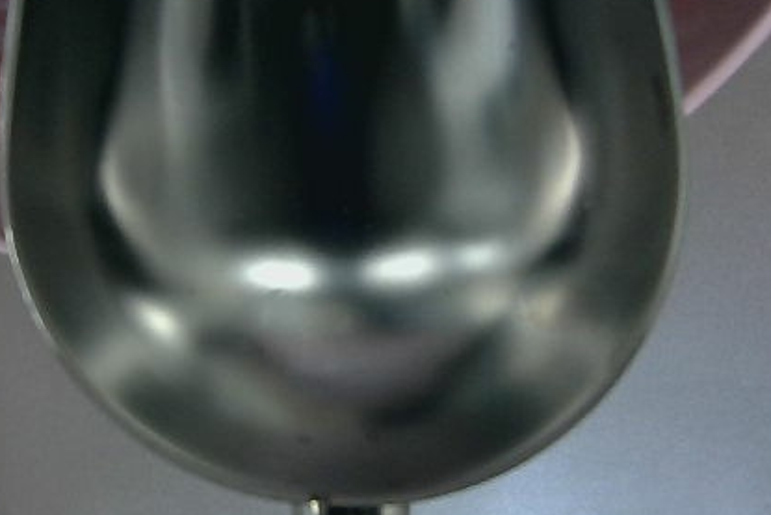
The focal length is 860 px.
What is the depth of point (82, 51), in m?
0.140
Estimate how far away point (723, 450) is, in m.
0.339
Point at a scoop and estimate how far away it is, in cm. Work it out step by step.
Pixel: (340, 155)
Opposite edges: (4, 211), (679, 207)
Size in pixels = √((679 - 4)² + (211 - 207)²) = 675 px
True size ≈ 10.9 cm
Distance from the camera = focal length × true size / size in pixels = 860 × 10.9 / 675 = 13.9 cm
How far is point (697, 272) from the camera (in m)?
0.286
